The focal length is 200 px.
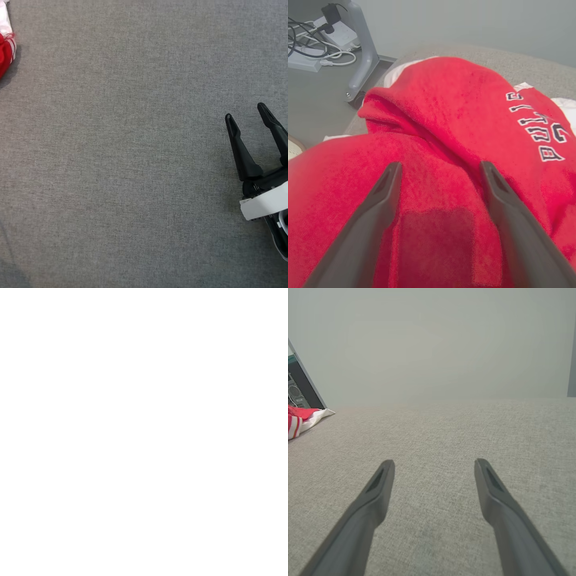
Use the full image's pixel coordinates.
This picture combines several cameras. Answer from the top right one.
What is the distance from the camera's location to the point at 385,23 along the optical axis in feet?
1.85

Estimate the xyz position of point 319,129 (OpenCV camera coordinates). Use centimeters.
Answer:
(-35.8, -4.6, 64.7)

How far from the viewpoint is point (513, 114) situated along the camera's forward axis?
0.450ft

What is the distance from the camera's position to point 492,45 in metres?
0.50

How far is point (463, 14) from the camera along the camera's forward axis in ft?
1.50

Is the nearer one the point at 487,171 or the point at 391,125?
the point at 487,171

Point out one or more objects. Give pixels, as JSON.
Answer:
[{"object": "grey metal leg", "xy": [363, 51]}]

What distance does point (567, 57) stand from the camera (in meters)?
0.45

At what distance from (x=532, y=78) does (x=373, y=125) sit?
222mm

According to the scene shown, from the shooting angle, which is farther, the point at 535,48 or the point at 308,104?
the point at 308,104

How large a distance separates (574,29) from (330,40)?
864 mm

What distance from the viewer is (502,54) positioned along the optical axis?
289mm

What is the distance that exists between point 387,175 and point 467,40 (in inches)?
20.71

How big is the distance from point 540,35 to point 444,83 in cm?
43.4

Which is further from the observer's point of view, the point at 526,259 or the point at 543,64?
the point at 543,64

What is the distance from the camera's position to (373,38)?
2.087 feet

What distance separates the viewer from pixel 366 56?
0.67 meters

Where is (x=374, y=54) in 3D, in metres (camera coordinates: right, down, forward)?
(-0.196, -0.304, 0.680)
